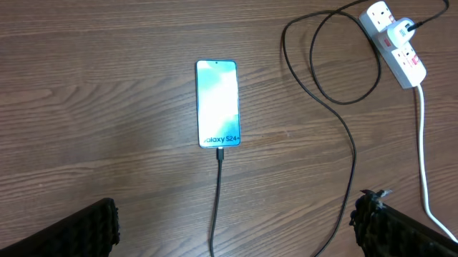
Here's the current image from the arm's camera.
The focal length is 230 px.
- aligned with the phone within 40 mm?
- No
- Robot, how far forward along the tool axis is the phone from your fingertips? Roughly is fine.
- 318 mm
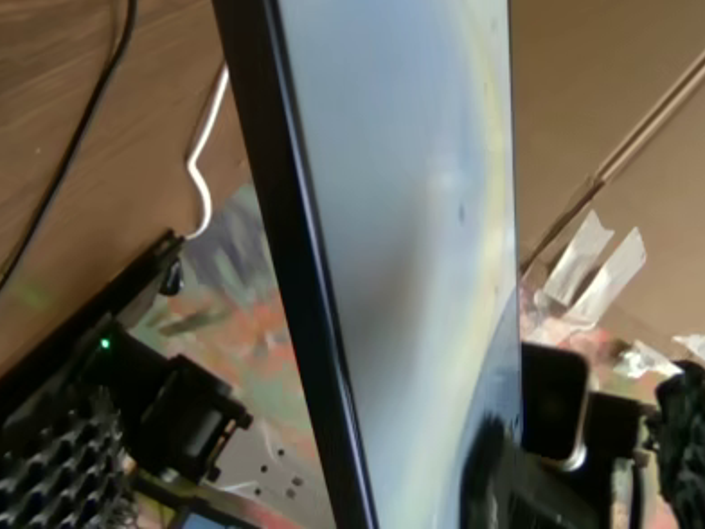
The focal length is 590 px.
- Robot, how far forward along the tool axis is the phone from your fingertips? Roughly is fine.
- 110 mm
